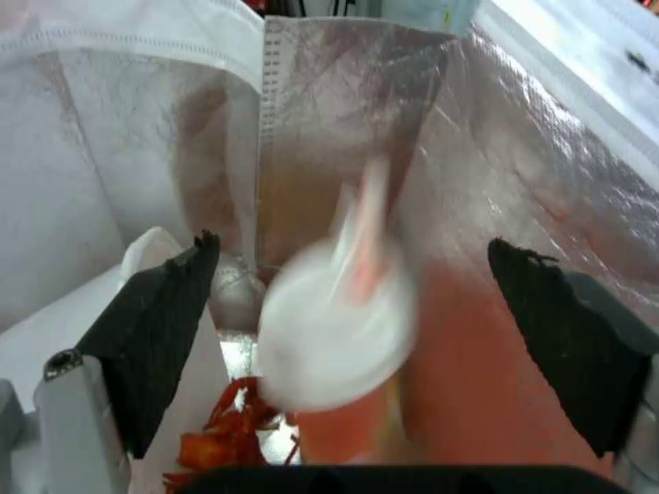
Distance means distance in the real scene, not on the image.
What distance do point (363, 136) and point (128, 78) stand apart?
0.486 feet

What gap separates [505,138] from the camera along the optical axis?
183 millimetres

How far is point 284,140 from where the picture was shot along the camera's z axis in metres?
0.228

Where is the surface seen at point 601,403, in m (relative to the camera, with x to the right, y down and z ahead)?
(0.065, 0.028, 0.080)

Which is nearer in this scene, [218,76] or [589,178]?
[589,178]

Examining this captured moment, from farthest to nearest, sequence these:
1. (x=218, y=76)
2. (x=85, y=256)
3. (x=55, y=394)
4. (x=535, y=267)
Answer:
1. (x=85, y=256)
2. (x=218, y=76)
3. (x=535, y=267)
4. (x=55, y=394)

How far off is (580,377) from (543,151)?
0.111 meters

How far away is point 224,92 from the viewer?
209mm

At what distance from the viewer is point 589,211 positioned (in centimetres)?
15.3

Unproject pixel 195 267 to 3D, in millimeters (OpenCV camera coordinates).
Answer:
(-45, 5, 109)

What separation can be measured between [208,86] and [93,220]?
4.56 inches

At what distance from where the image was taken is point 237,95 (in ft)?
0.694

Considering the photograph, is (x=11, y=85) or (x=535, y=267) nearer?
(x=535, y=267)

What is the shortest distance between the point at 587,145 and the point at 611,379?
11.0cm

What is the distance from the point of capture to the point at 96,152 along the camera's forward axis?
8.30 inches

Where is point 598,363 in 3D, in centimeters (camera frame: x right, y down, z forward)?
(6.5, 2.1, 8.1)

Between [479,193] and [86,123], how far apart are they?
23.8 cm

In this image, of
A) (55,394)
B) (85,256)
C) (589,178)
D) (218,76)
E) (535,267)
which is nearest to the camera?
(55,394)

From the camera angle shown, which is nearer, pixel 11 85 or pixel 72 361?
pixel 72 361

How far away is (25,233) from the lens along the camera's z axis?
0.201m

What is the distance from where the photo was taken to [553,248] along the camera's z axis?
168 millimetres

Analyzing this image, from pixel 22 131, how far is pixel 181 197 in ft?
0.315

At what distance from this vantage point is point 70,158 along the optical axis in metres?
0.201
